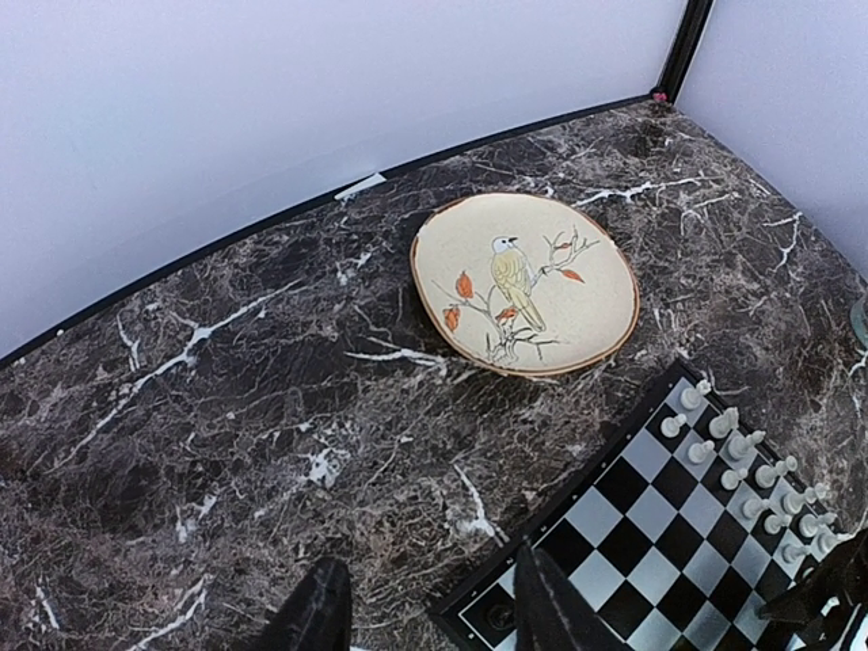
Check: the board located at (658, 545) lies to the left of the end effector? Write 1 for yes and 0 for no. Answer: 0
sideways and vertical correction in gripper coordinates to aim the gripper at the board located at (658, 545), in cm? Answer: It's 16.2 cm right and 16.3 cm down in the gripper's frame.
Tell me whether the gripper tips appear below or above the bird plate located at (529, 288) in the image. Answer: In the image, the gripper tips are below the bird plate located at (529, 288).
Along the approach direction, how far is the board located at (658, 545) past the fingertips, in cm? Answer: Looks like 12.6 cm.
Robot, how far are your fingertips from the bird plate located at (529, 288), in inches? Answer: roughly 12.9 in
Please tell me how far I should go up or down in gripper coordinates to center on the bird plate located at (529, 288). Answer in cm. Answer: Shift 4.3 cm down.
